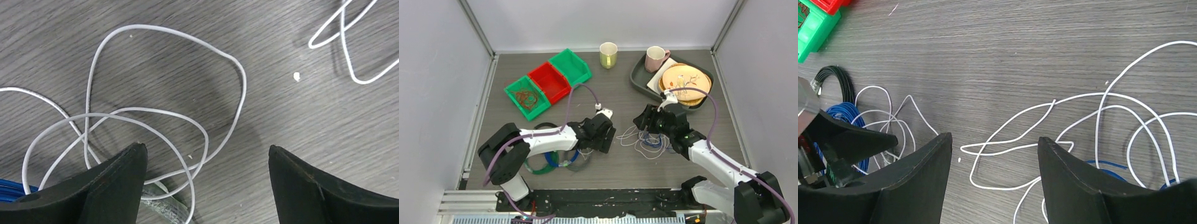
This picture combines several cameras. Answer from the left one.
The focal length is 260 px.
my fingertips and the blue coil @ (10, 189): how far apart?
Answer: Around 10.8 centimeters to the blue coil @ (10, 189).
